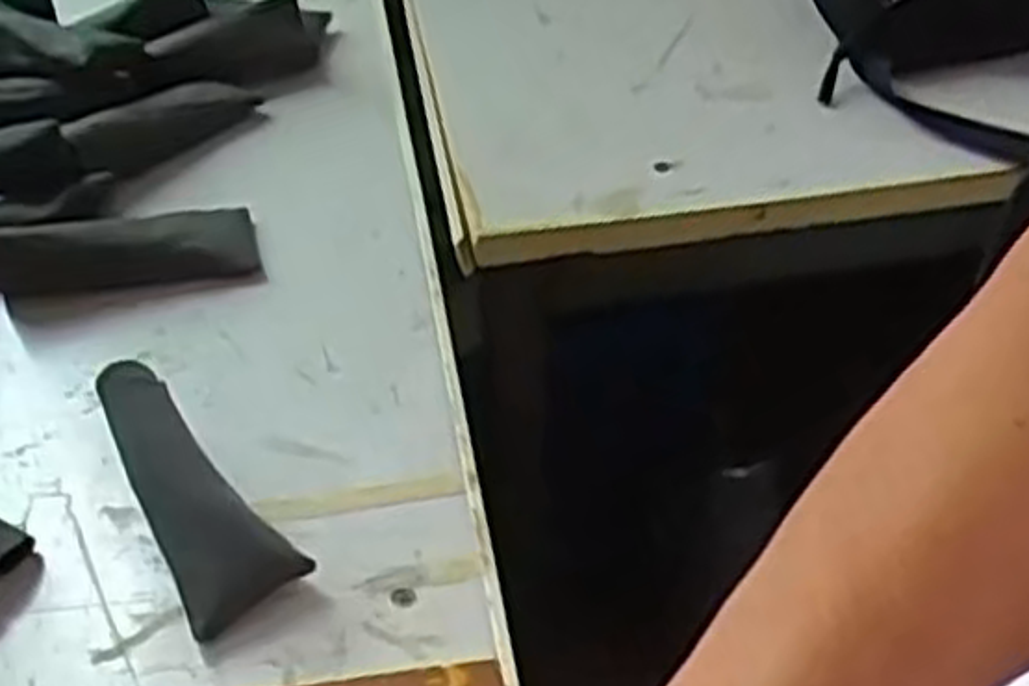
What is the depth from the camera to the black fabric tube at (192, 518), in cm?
43.0
